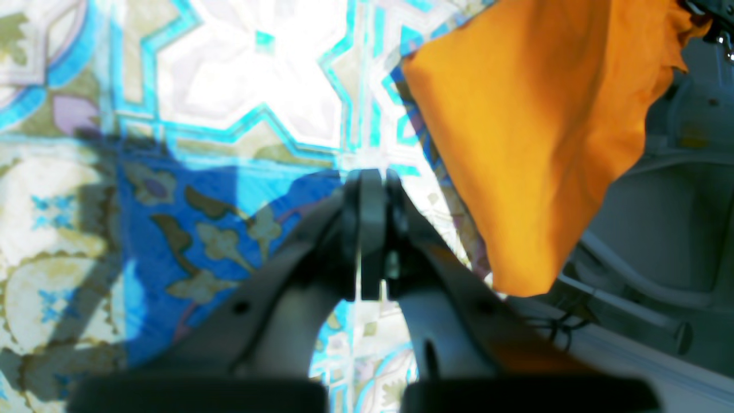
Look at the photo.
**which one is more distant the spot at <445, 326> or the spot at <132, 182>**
The spot at <132, 182> is deeper.

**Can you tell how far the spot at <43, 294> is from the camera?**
Close to 8.6 cm.

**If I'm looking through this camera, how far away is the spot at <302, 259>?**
The spot at <302, 259> sits about 7.8 cm away.

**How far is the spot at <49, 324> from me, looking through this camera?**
I'd say 8.8 cm.

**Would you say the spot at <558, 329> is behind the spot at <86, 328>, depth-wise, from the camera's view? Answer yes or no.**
Yes.

